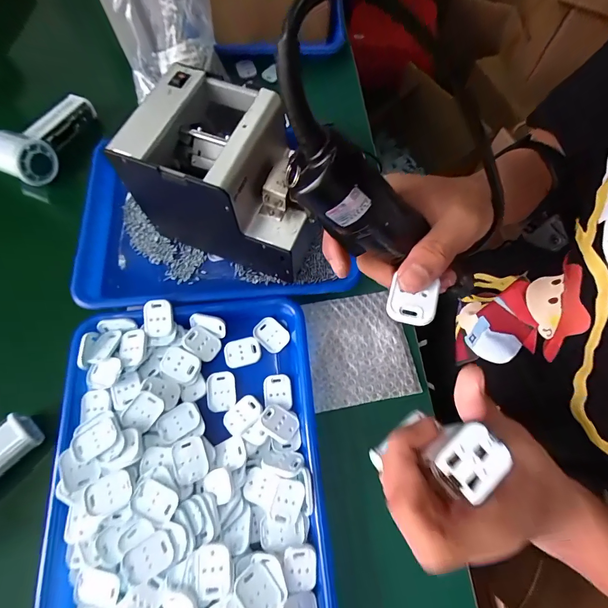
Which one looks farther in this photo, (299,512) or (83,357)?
(83,357)

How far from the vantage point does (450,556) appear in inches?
6.33

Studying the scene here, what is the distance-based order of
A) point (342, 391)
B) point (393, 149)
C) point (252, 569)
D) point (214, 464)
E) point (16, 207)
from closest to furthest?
point (252, 569), point (214, 464), point (342, 391), point (16, 207), point (393, 149)

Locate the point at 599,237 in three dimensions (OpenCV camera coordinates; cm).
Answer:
(21.8, -4.9, 24.8)

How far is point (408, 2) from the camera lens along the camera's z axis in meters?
1.28

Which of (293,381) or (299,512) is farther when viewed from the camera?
(293,381)

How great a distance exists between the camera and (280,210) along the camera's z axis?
0.35 meters

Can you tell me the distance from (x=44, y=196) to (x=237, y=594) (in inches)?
21.39

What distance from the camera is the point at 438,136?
1604 millimetres

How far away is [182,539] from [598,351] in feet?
1.21

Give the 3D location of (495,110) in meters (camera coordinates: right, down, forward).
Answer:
(0.795, -0.805, 1.399)

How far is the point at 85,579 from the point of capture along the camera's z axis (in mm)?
293

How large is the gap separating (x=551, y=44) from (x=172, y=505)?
5.076 feet

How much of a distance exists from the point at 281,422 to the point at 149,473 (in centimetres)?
12.9

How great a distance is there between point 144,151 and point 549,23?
1.44m

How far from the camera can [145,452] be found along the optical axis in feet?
1.06

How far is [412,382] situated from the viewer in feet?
1.22

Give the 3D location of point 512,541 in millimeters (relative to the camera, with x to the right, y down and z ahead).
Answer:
(108, 123, 175)

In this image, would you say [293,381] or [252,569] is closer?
[252,569]

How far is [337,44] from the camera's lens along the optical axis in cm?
52.6

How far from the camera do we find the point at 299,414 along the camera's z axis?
0.36m

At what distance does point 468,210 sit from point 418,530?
0.18 metres

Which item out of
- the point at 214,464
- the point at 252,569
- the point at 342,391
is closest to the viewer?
the point at 252,569
